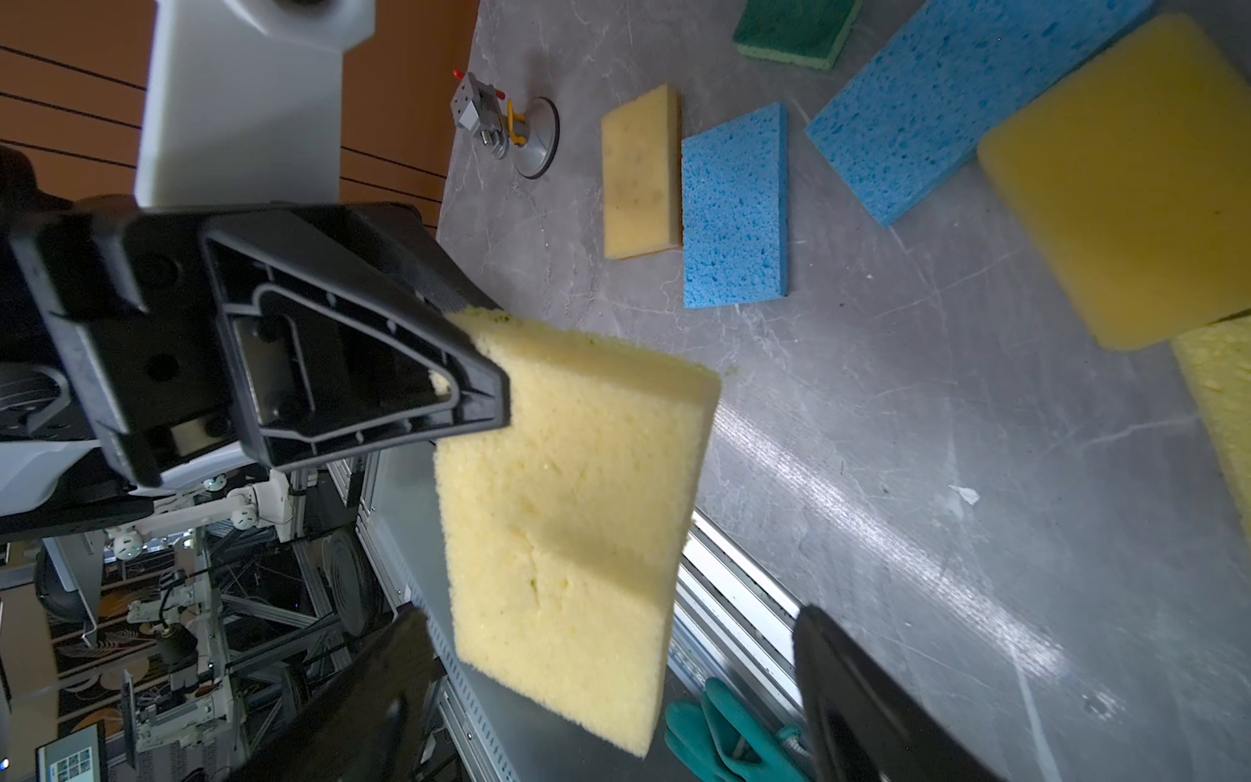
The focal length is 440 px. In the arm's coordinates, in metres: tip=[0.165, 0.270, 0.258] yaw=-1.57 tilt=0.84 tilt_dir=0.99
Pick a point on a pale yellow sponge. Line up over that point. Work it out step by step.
Pale yellow sponge: at (575, 508)
Going straight down, the gripper lands at: (641, 605)
Offset right in the picture ≈ -0.012 m
Offset up in the picture ≈ 0.021 m
Picture right, in the arm's axes = (cos(yaw), sin(yaw)) = (cos(-1.57), sin(-1.57)) = (0.001, -1.000)
Picture up, in the arm's axes = (-sin(yaw), cos(yaw)) = (1.000, 0.001)
Move = offset right × picture right + offset up × picture up = -0.012 × (0.001, -1.000) + 0.021 × (1.000, 0.001) = (0.021, 0.012) m
Target = tip + move = (0.165, 0.270) + (0.021, 0.012) = (0.186, 0.282) m
Length of the move = √(0.021² + 0.012²) = 0.024 m
Already lined up (within 0.02 m)? 0.024 ≥ 0.02, so no
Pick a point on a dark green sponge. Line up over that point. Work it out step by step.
Dark green sponge: at (791, 31)
Going straight down, the gripper lands at: (641, 605)
Offset right in the picture ≈ -0.045 m, ignoring height (the point only appears right of the landing spot because of the viewpoint)
Offset up in the picture ≈ 0.244 m
Picture right, in the arm's axes = (cos(yaw), sin(yaw)) = (cos(-1.57), sin(-1.57)) = (0.001, -1.000)
Picture up, in the arm's axes = (-sin(yaw), cos(yaw)) = (1.000, 0.001)
Move = offset right × picture right + offset up × picture up = -0.045 × (0.001, -1.000) + 0.244 × (1.000, 0.001) = (0.244, 0.045) m
Target = tip + move = (0.165, 0.270) + (0.244, 0.045) = (0.409, 0.315) m
Length of the move = √(0.244² + 0.045²) = 0.248 m
Already lined up (within 0.02 m)? 0.248 ≥ 0.02, so no
